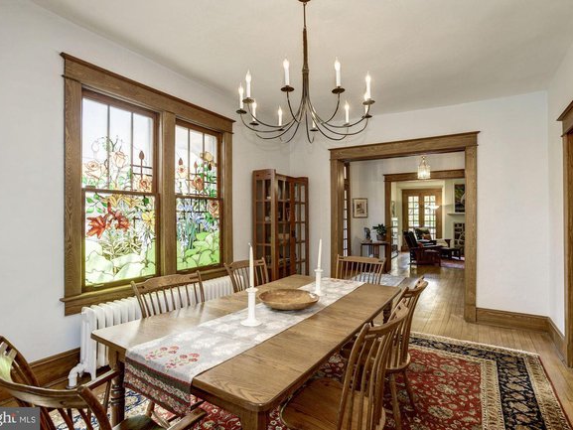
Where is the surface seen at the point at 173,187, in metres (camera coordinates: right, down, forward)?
(-1.18, -0.29, 3.27)

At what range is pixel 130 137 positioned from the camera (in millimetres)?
2998

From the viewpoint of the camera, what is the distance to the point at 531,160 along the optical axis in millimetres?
3661

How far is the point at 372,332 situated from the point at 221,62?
285 centimetres

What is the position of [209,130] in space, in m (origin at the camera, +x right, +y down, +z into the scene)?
(-0.95, -1.03, 3.82)

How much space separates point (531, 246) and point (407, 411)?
110 inches

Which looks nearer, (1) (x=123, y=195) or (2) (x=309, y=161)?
(1) (x=123, y=195)

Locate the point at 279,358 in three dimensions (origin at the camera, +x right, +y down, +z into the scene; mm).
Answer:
(-30, 631, 1361)

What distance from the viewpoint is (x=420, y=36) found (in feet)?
8.42

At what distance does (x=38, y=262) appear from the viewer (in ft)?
7.59

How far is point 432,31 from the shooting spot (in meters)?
2.50

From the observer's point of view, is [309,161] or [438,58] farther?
[309,161]

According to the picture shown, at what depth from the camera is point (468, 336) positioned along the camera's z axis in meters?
3.53

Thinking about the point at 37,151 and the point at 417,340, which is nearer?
the point at 37,151

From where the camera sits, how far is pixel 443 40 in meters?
2.62

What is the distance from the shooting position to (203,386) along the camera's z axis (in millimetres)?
1176

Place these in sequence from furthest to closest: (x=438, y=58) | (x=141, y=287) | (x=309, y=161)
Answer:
(x=309, y=161)
(x=438, y=58)
(x=141, y=287)

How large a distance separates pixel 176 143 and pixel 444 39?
276 centimetres

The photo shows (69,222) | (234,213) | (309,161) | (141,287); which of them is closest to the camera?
(141,287)

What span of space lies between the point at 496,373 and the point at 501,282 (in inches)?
63.3

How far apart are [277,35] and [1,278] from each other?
8.86 feet

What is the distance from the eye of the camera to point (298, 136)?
5.21 m

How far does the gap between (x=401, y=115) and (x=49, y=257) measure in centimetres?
435
